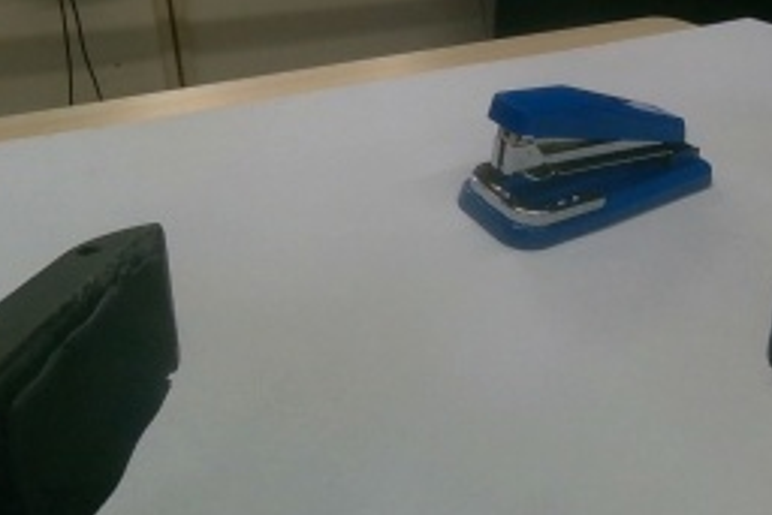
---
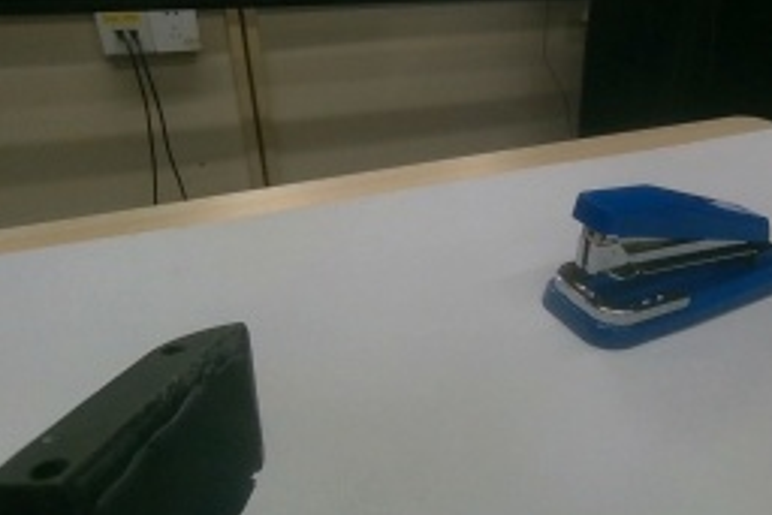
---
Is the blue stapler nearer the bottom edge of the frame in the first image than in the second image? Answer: no
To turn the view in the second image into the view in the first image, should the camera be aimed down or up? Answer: down
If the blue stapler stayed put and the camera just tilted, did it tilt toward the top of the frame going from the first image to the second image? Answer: yes
